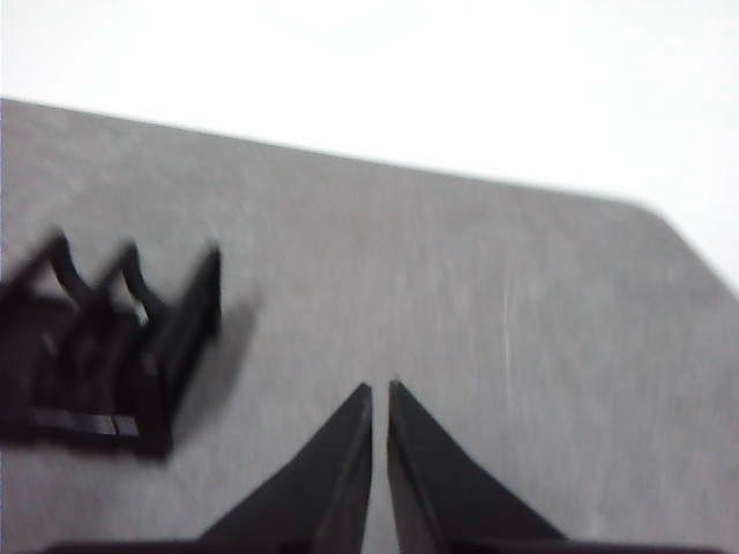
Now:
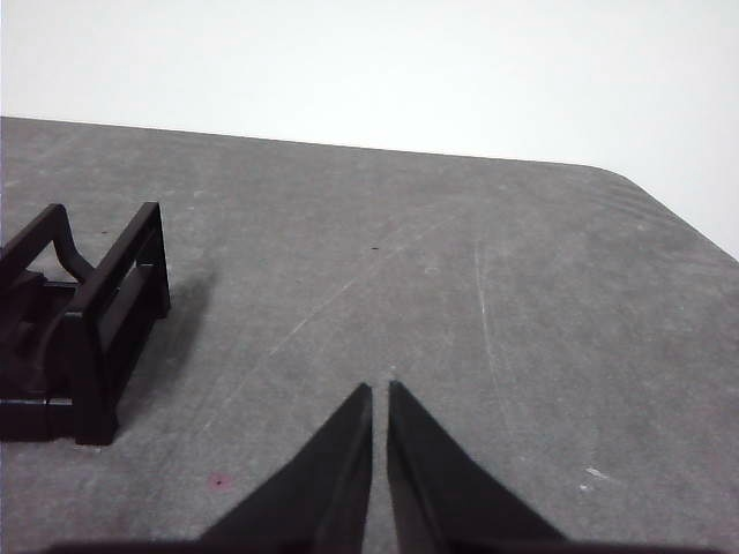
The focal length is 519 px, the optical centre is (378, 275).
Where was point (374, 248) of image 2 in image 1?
[410, 279]
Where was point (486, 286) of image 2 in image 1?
[514, 327]
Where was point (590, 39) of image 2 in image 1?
[641, 78]
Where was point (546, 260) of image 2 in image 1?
[575, 303]
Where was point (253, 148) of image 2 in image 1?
[301, 161]
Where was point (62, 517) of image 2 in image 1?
[124, 527]
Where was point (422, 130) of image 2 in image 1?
[464, 154]
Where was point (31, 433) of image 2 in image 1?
[99, 445]
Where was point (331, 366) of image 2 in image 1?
hidden
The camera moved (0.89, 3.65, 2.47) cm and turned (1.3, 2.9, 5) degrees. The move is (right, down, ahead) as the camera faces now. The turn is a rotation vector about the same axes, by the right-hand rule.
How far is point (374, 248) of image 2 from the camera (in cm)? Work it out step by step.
In image 1: (410, 279)
Lens distortion: small
Corrected for the turn = (410, 279) rotated by (-1.3, -2.9, -5) degrees = (384, 289)
Parallax in y = 289 - 248 = 41 px
Pixels from centre = 289 - 275 = 14 px
Depth = (focal length · move down - pixels from centre · move ahead) / parallax = (519 · 3.65 - 14 · 2.47) / 41 = (1894.35 - 34.58) / 41 = 1859.77 / 41 = 45.4 cm
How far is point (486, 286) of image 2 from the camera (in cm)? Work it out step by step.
In image 1: (514, 327)
Lens distortion: small
Corrected for the turn = (514, 327) rotated by (-1.3, -2.9, -5) degrees = (491, 327)
Parallax in y = 327 - 286 = 41 px
Pixels from centre = 327 - 275 = 52 px
Depth = (focal length · move down - pixels from centre · move ahead) / parallax = (519 · 3.65 - 52 · 2.47) / 41 = (1894.35 - 128.44) / 41 = 1765.91 / 41 = 43.1 cm
